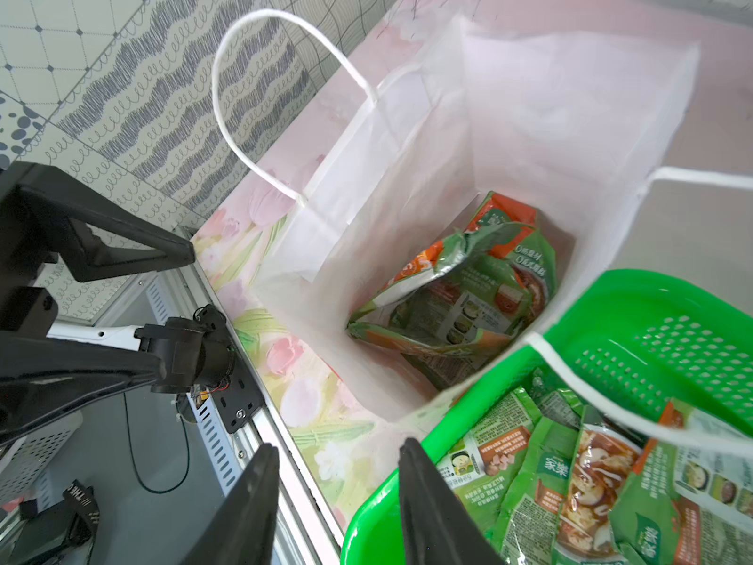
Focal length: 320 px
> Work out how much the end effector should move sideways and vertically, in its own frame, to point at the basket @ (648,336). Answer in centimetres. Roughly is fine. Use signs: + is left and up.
-29, -9
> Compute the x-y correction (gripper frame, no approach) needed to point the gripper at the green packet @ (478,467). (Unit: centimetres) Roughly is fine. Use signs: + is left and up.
-13, -18
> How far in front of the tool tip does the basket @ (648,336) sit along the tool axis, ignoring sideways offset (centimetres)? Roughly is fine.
18
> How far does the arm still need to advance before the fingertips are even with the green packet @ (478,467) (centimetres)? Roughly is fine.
12
